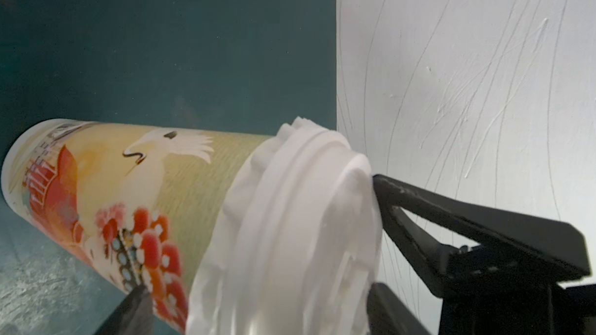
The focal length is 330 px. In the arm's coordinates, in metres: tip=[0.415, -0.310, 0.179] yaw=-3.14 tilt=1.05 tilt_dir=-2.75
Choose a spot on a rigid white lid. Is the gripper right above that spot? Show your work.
Rigid white lid: at (285, 273)
Spot straight below the gripper: (45, 215)
Error right in the image ≈ -0.003 m
Error up in the image ≈ 0.014 m (as if seen from straight overhead; perspective puts the point's pixel below the landing spot)
Image right, in the arm's axes = (cos(yaw), sin(yaw)) = (cos(-3.14), sin(-3.14)) = (-1.000, -0.002)
Image up, in the arm's axes = (-sin(yaw), cos(yaw)) = (0.002, -1.000)
Move = error right · image right + error up · image up = -0.003 · (-1.000, -0.002) + 0.014 · (0.002, -1.000) = (0.003, -0.014) m
Target = tip + move = (0.415, -0.310) + (0.003, -0.014) = (0.418, -0.324) m
Distance to move = √(0.003² + (-0.014)²) = 0.014 m
Lined up (within 0.02 m)? 0.014 < 0.02, so yes
